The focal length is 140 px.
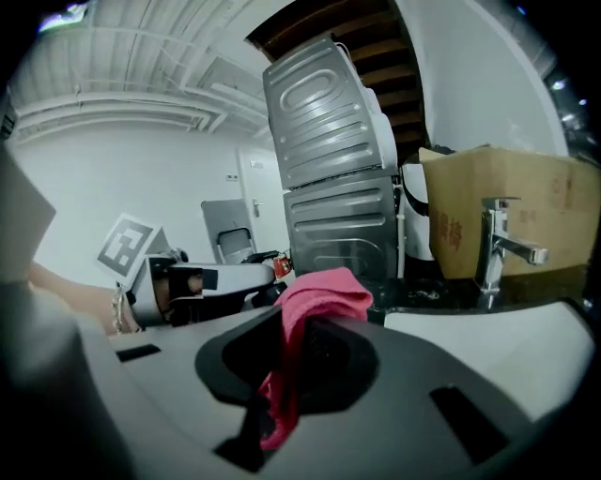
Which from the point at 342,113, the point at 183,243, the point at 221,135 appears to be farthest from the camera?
the point at 221,135

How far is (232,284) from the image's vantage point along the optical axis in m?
0.125

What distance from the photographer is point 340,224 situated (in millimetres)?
578

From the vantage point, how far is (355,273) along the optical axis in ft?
1.919

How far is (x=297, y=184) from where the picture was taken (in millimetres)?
643

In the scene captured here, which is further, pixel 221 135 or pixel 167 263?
pixel 221 135

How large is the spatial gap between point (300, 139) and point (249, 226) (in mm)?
1631

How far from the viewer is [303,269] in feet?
2.454

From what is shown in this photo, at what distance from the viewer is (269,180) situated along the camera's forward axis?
8.642 feet

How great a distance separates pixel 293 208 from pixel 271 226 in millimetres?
1995

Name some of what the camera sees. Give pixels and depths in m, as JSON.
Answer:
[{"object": "cloth", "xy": [315, 301], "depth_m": 0.095}]

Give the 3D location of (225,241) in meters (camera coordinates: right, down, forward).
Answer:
(-0.847, 0.028, 1.705)

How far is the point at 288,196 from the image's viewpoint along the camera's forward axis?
0.695 m

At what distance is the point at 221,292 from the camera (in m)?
0.117

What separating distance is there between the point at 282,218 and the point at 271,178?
83.8 cm

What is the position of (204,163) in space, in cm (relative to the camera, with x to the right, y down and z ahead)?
(-124.8, -107.4, 167.7)

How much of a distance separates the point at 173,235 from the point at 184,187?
0.638 meters

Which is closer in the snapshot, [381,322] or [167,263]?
[167,263]
